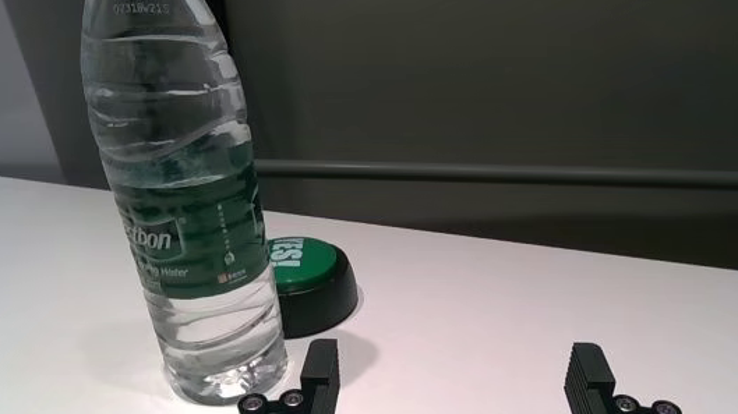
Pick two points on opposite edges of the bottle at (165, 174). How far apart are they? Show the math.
Physical size ≈ 5.9 cm
Opposite edges: (109, 184), (252, 160)
Size in the image = √((252 - 109)² + (184 - 160)²) = 145 px
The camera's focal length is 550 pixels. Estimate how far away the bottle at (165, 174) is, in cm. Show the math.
Depth = focal length × physical size / size in the image = 550 × 5.9 / 145 = 22.4 cm
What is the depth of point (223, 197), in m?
0.236
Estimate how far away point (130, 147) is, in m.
0.214
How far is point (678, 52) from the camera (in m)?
0.785
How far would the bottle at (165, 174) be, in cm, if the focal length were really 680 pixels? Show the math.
Depth = focal length × physical size / size in the image = 680 × 5.9 / 145 = 27.7 cm
